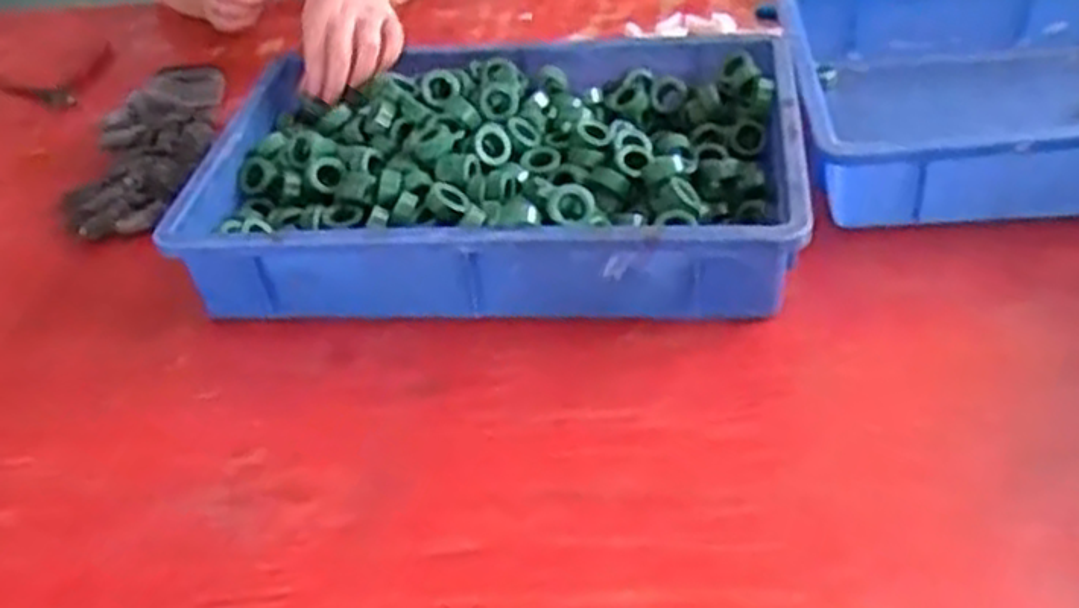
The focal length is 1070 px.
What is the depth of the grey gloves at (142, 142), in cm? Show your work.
Endpoints: (208, 64), (82, 239)
Real span ≈ 19.3 cm
Span in pixels = sqrt((208 - 82)^2 + (239 - 64)^2) = 216 px
Depth = focal length * real span / span in pixels = 1070 * 19.3 / 216 = 95.6 cm
